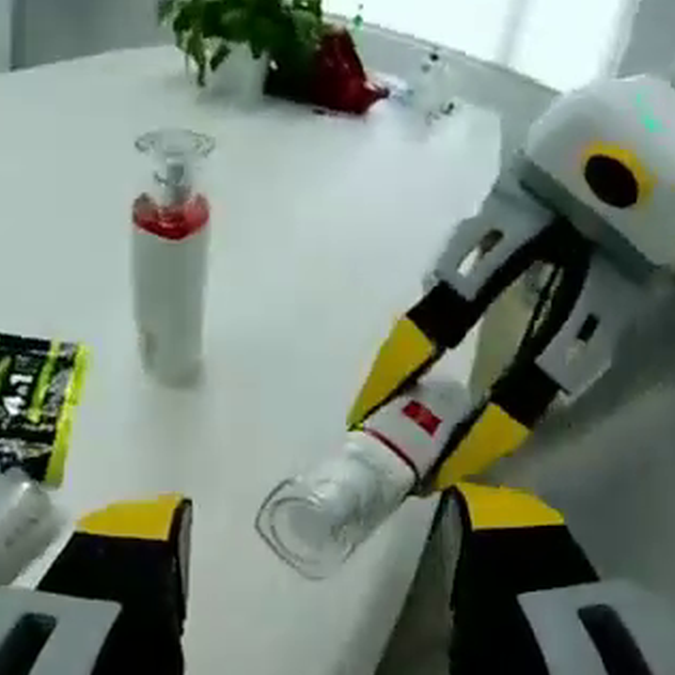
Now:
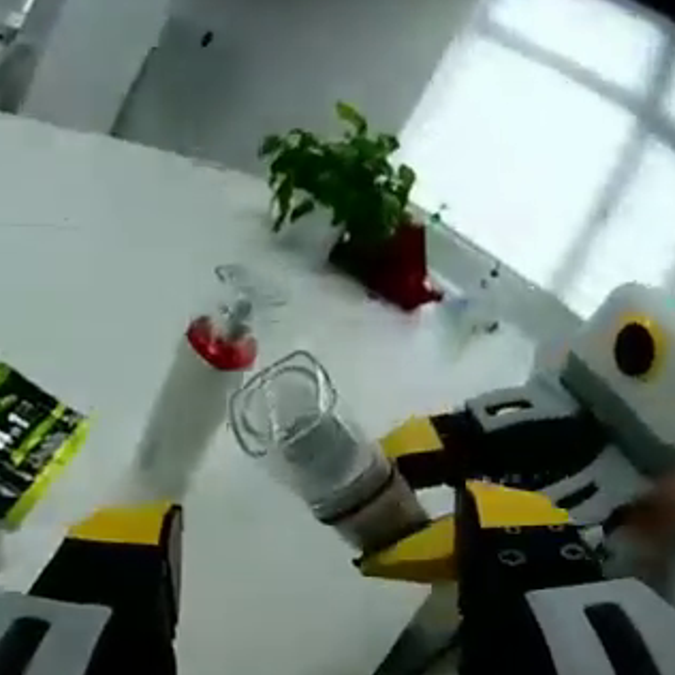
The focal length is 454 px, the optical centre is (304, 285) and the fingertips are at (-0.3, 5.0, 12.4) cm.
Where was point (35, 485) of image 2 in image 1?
[59, 434]
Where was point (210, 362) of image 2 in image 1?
[166, 236]
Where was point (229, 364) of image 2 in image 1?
[186, 229]
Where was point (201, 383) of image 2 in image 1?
[169, 257]
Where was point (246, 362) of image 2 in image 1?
[202, 220]
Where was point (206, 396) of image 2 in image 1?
[174, 269]
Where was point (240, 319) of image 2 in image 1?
[177, 182]
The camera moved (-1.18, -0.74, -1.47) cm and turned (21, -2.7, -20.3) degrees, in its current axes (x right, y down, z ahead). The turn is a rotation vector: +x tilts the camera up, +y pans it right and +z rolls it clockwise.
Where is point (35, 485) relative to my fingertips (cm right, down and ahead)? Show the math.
Match in image 1: (59, 434)
Lens distortion: too large to triangulate
Depth ≈ 23.2 cm
Right of the camera ≈ -17.2 cm
Down from the camera ≈ 12.8 cm
From the fingertips = (right, down, depth) − fingertips = (-17.2, 12.8, 23.2) − (-0.3, 5.0, 12.4) = (-16.9, 7.8, 10.8) cm
Would closing now pinch that exact spot? no
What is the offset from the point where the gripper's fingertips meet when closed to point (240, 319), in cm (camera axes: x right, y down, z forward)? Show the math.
Match in image 1: (177, 182)
Lens distortion: too large to triangulate
Depth ≈ 25.7 cm
Right of the camera = (x − centre x) × depth ÷ focal length = (240 − 304) × 25.7 ÷ 454 = -3.6 cm
Down from the camera = (y − centre y) × depth ÷ focal length = (319 − 285) × 25.7 ÷ 454 = 1.9 cm
From the fingertips = (right, down, depth) − fingertips = (-3.6, 1.9, 25.7) − (-0.3, 5.0, 12.4) = (-3.3, -3.1, 13.3) cm
Would closing now pinch that exact spot? no
